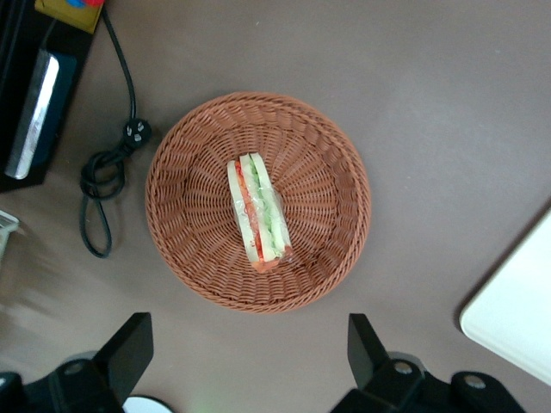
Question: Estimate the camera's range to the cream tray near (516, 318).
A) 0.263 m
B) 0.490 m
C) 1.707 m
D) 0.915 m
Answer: B)

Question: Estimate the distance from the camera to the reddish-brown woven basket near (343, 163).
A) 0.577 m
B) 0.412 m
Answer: B)

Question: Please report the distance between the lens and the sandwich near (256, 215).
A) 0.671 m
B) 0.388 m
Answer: B)

